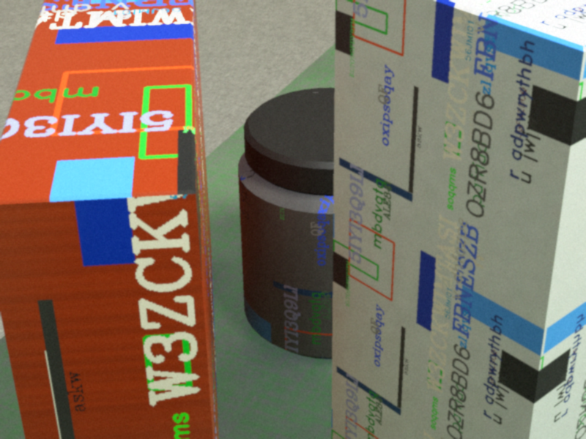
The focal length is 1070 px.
### Please tell me the depth of pixel (572, 427) as seen from the camera.
11.0 inches

### Distance of pixel (171, 272) from the lens?
11.0 inches

### Checking: how far is pixel (540, 204) from pixel (100, 416)?
5.6 inches

### Estimate depth: pixel (100, 416).
11.9 inches

### Pick the nearer of pixel (540, 204) and pixel (394, 399).
Pixel (540, 204)

### How far away does pixel (182, 267) sit from the point where this was shot?
10.9 inches

### is pixel (362, 211) further away than 20 inches from cam
Nope

